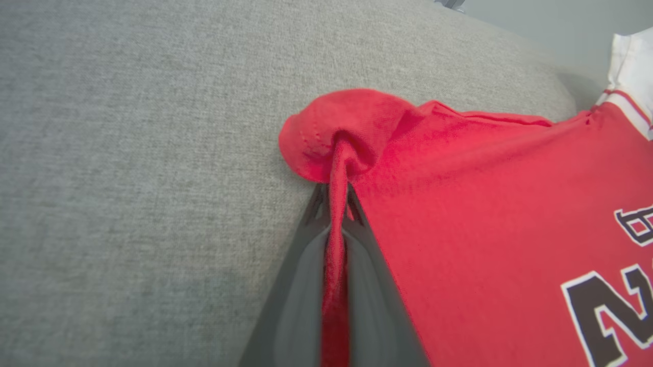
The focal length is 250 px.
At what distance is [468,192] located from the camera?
12.2 cm

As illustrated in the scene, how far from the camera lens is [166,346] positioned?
0.07 meters

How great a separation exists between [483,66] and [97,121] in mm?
229

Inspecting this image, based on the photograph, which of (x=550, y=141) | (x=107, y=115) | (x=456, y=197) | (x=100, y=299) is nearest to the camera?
(x=100, y=299)

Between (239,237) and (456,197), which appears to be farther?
(456,197)

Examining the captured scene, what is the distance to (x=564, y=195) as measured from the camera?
140mm

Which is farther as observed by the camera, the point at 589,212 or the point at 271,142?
the point at 589,212

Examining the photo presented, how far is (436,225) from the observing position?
0.11 m

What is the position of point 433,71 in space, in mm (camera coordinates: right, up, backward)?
(69, 67, -159)

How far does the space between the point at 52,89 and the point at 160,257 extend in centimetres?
7.8

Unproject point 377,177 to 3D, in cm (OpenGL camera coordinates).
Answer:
(2.3, -0.1, -11.1)

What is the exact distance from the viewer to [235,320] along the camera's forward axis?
76 millimetres

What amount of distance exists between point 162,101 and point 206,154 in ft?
0.10

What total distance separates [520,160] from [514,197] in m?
0.03

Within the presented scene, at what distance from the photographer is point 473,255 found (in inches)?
4.28

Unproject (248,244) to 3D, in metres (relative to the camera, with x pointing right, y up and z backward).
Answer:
(-0.027, -0.024, -0.086)

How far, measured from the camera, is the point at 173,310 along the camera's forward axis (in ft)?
0.24

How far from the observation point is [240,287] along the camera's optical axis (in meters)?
0.08

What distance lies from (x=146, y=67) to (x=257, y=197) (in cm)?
7.4

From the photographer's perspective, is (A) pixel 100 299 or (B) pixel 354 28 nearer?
(A) pixel 100 299

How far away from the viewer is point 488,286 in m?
0.10

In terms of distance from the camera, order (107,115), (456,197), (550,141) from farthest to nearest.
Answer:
(550,141) → (456,197) → (107,115)
